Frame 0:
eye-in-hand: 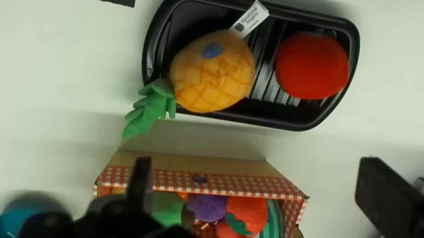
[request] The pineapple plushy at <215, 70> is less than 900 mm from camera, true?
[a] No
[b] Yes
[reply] [b]
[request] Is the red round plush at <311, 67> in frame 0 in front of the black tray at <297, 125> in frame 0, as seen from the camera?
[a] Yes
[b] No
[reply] [a]
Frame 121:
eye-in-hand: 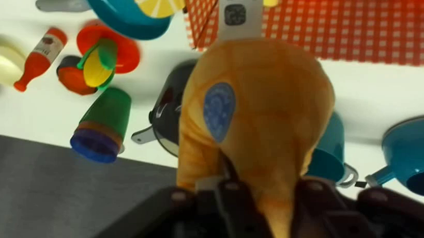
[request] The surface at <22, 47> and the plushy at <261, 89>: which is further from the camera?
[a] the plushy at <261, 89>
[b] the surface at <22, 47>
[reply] [b]
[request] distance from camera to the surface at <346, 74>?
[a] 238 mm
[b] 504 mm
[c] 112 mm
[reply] [b]
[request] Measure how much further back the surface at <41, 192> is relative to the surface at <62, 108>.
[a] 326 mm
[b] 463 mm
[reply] [b]
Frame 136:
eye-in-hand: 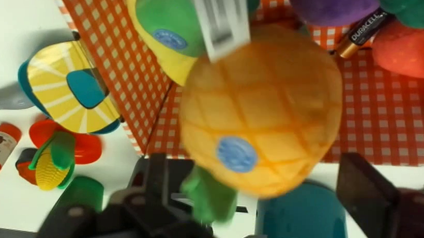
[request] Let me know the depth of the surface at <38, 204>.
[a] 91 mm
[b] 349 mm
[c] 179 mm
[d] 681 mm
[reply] [d]
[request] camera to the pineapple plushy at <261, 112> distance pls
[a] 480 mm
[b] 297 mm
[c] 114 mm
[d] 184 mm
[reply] [d]
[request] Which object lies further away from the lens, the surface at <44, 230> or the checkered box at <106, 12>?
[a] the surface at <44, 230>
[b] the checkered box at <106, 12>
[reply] [b]
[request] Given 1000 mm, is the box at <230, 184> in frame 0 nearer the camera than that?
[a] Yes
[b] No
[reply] [a]
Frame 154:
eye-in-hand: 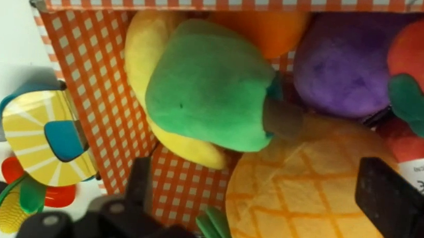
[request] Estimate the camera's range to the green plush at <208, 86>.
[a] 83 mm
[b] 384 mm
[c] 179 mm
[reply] [c]
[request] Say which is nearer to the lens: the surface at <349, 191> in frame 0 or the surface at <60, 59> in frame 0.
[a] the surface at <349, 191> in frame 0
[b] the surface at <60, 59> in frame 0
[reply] [b]
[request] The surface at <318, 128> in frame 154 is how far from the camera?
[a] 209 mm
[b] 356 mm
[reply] [a]
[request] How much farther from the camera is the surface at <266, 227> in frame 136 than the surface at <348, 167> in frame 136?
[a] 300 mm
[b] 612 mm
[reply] [a]
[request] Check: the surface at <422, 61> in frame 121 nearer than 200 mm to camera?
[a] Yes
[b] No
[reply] [b]
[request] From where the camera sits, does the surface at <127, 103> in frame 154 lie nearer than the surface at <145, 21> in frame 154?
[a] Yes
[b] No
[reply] [b]
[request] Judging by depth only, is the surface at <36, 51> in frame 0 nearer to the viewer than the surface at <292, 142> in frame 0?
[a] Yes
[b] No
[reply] [a]
